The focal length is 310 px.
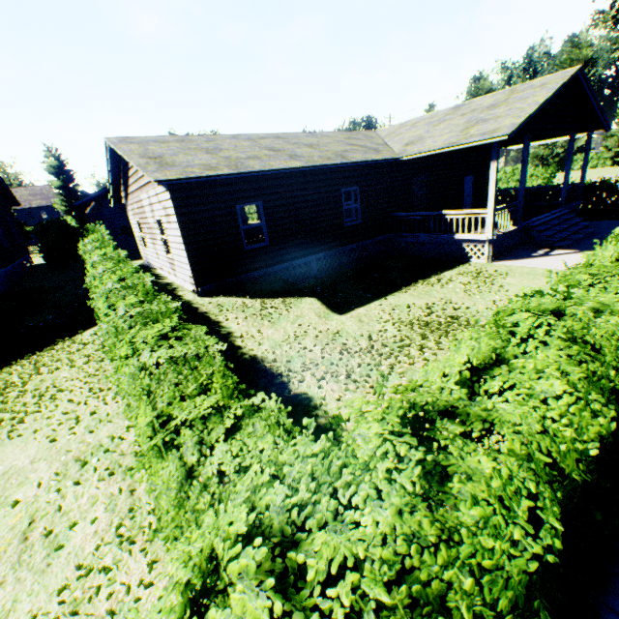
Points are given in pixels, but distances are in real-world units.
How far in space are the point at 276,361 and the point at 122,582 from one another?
175 inches

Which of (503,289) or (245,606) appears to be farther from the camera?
(503,289)

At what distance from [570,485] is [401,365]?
461 centimetres

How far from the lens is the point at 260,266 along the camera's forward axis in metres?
12.0

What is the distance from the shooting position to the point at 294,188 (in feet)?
39.7

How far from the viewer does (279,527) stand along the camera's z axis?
5.76 feet

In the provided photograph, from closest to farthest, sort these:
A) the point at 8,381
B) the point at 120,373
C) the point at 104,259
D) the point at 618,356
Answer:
the point at 618,356 < the point at 120,373 < the point at 8,381 < the point at 104,259

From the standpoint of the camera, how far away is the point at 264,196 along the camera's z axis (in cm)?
1145

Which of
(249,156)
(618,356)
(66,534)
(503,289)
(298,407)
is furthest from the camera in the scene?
(249,156)

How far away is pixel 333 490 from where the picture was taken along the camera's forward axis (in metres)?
2.01

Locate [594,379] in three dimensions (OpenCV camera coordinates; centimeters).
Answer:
(239, 59, 260)

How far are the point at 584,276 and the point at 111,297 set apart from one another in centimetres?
899

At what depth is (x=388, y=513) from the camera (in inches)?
68.5

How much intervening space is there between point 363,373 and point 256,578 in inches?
202

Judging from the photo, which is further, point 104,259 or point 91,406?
point 104,259

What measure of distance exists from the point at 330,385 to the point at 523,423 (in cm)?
425

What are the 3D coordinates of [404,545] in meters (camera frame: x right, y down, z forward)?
(0.45, 1.12, 1.47)

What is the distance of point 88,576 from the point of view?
3.46 meters

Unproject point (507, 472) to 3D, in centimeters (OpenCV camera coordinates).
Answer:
(125, 103, 196)

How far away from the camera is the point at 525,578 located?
4.80 feet

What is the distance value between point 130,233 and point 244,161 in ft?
50.8

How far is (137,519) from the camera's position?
13.2 feet

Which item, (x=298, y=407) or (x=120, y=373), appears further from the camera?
(x=298, y=407)
